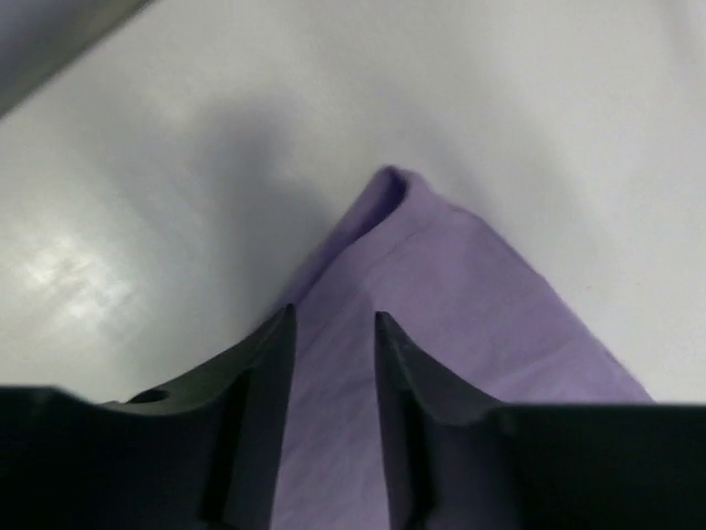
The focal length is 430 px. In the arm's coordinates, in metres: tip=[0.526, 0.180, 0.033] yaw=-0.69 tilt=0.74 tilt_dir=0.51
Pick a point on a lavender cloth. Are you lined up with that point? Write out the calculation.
Lavender cloth: at (408, 254)
Spot straight below the gripper: (322, 306)
Gap right in the image ≈ 0.035 m
Gap up in the image ≈ 0.019 m
Image right, in the arm's axes = (cos(yaw), sin(yaw)) = (cos(-0.69), sin(-0.69)) = (0.771, -0.637)
Image up, in the arm's axes = (-sin(yaw), cos(yaw)) = (0.637, 0.771)
Move = gap right × image right + gap up × image up = 0.035 × (0.771, -0.637) + 0.019 × (0.637, 0.771) = (0.039, -0.008) m
Target = tip + move = (0.526, 0.180) + (0.039, -0.008) = (0.565, 0.172) m
Distance to move = √(0.039² + (-0.008)²) = 0.040 m
Lined up (within 0.02 m)? 0.040 ≥ 0.02, so no
